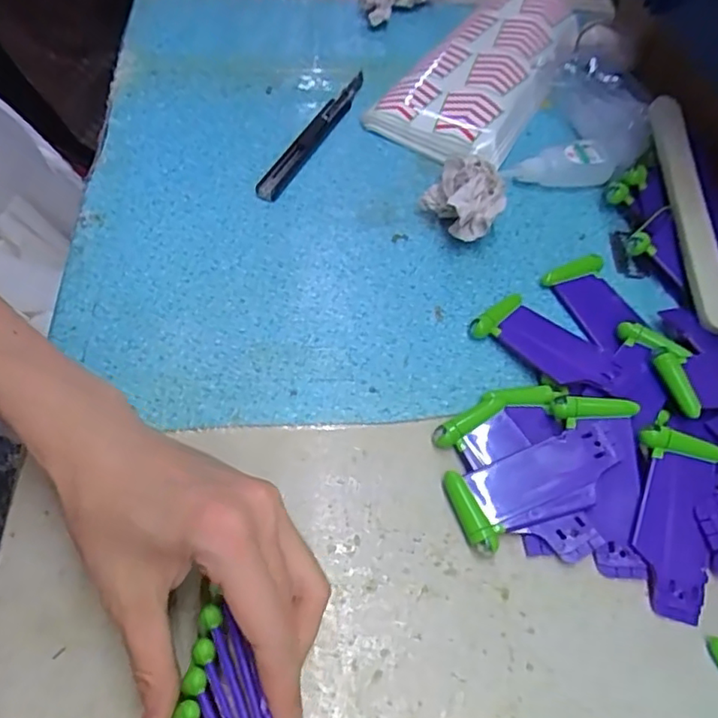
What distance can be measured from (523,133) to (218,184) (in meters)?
0.237

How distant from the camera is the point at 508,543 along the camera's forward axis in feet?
0.974

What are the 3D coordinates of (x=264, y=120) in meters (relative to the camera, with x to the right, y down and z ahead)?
(-0.070, -0.176, 0.455)

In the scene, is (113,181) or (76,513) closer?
(76,513)

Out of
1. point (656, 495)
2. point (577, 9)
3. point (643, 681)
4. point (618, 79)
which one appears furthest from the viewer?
point (577, 9)

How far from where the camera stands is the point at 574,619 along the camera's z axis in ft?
0.922

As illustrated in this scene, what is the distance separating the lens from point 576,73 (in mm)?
488

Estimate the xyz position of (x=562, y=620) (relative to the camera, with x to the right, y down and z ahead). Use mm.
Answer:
(95, 123, 280)

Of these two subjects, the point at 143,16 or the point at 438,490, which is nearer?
the point at 438,490

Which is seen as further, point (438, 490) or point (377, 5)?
point (377, 5)

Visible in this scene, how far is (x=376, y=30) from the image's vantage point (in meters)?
0.526

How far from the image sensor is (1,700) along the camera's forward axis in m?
0.235

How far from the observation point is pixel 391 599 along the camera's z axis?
0.910 ft

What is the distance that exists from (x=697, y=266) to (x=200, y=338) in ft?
0.982

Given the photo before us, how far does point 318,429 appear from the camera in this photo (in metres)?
0.321

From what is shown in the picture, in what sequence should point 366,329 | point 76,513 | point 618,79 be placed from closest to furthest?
point 76,513 < point 366,329 < point 618,79

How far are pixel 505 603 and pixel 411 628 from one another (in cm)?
4.6

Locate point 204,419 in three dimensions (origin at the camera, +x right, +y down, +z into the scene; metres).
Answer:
(-0.082, 0.032, 0.316)

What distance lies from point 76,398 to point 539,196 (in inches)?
13.40

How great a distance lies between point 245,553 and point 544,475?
0.533 ft

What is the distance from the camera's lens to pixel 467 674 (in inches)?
10.30

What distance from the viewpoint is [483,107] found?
17.88 inches

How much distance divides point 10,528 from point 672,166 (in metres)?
0.442
